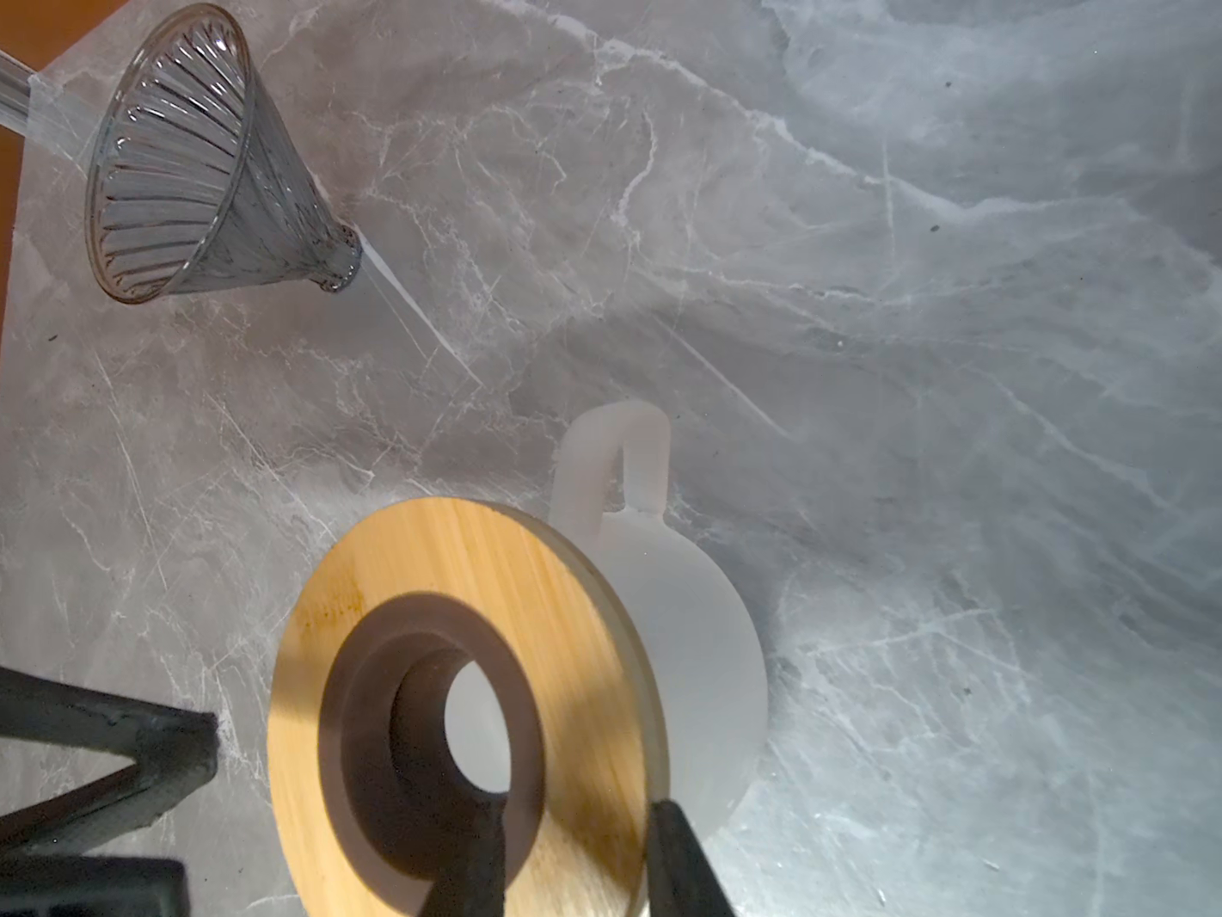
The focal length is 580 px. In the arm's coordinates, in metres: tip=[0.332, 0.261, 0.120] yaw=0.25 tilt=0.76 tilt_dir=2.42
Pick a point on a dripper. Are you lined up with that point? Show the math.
Dripper: at (180, 170)
Going straight down, the gripper lands at: (594, 816)
Offset right in the picture: about -0.216 m
Offset up in the picture: about 0.207 m
Picture right, in the arm's axes = (cos(yaw), sin(yaw)) = (cos(0.25), sin(0.25)) = (0.969, 0.247)
Picture up, in the arm's axes = (-sin(yaw), cos(yaw)) = (-0.247, 0.969)
Move = offset right * picture right + offset up * picture up = -0.216 * (0.969, 0.247) + 0.207 * (-0.247, 0.969) = (-0.260, 0.147) m
Target = tip + move = (0.332, 0.261) + (-0.260, 0.147) = (0.072, 0.408) m
Distance to move = sqrt((-0.260)^2 + 0.147^2) = 0.299 m
Lined up (within 0.02 m)? 0.299 >= 0.02, so no
